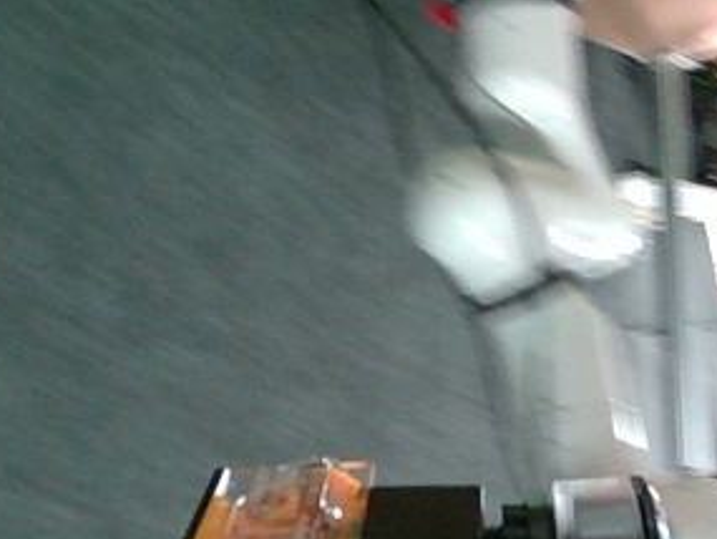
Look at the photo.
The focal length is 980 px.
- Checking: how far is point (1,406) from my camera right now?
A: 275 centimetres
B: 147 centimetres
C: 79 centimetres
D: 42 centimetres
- C
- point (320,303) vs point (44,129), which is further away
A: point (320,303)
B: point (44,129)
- A
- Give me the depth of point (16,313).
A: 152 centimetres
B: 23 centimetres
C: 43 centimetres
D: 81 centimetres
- D
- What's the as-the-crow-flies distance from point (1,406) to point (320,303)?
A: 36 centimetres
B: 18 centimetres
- A
